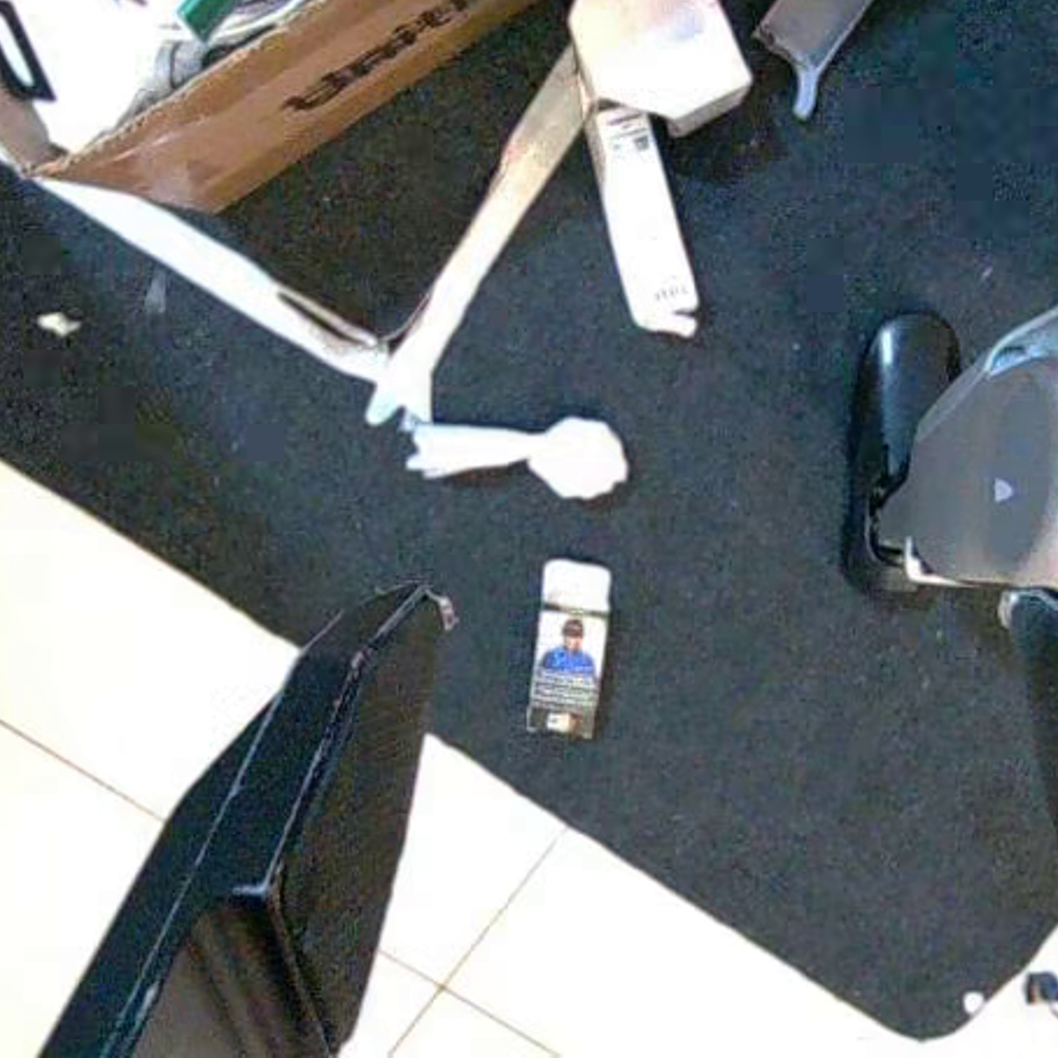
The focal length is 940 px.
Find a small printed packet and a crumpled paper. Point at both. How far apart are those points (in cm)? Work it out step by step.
Small printed packet: pixel (569, 681), depth ≈ 64.8 cm
Crumpled paper: pixel (574, 455), depth ≈ 61.1 cm
Gap across the image ≈ 15.6 cm
Depth gap = 64.8 - 61.1 = 3.7 cm
Straight-line distance = sqrt(gap across the image^2 + depth gap^2) = sqrt(15.6^2 + 3.7^2) = 16.0 cm
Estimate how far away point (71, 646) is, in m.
0.670
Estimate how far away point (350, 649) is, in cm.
8.9
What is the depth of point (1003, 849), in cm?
69.8
